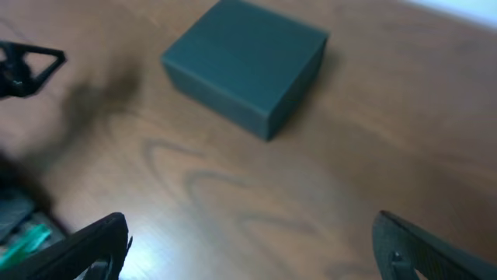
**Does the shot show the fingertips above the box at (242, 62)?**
No.

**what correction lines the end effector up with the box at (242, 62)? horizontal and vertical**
0.3 inches to the left and 0.8 inches up.

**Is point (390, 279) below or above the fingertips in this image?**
Below.

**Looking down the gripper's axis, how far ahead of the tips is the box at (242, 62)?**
12.3 inches.

